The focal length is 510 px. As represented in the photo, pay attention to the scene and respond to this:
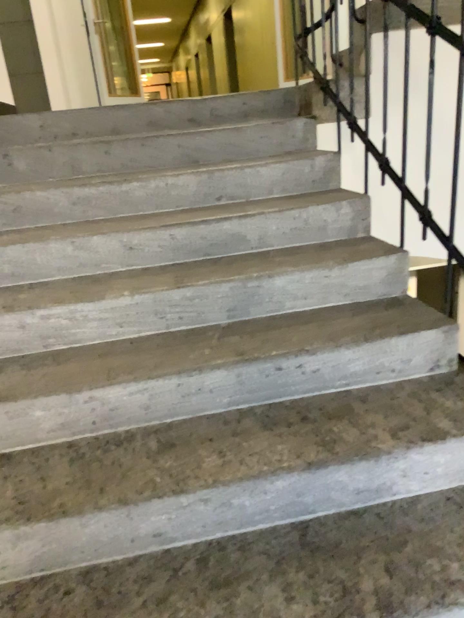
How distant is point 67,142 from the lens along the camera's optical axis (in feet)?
7.90

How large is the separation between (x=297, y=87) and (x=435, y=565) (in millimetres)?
2194

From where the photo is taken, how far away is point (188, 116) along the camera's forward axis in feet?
8.46

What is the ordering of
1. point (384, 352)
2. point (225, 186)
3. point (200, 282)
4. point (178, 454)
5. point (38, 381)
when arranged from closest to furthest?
point (178, 454)
point (38, 381)
point (384, 352)
point (200, 282)
point (225, 186)

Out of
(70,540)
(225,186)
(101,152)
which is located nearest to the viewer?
(70,540)

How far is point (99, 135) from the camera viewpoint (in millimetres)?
2447

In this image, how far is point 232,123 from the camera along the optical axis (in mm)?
2570

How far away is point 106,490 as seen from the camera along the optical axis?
3.85 ft

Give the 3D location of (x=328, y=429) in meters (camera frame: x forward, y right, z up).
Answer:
(1.32, 0.25, -0.33)

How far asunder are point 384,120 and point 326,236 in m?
0.68

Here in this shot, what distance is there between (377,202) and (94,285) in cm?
161

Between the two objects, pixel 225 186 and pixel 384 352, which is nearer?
pixel 384 352

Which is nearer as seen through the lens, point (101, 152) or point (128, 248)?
point (128, 248)

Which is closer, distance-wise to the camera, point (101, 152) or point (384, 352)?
point (384, 352)

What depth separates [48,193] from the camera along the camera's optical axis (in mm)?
2059

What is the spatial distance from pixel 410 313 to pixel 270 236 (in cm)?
60

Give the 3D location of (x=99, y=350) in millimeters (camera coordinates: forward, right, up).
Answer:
(1558, -404, -147)

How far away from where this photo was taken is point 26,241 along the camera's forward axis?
1.85 meters

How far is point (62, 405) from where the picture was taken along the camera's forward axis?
4.48 ft

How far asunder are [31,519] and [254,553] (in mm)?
506

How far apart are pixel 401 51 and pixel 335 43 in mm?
356

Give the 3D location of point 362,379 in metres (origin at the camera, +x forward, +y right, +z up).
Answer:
(1.50, 0.39, -0.23)

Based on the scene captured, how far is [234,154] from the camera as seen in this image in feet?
7.89
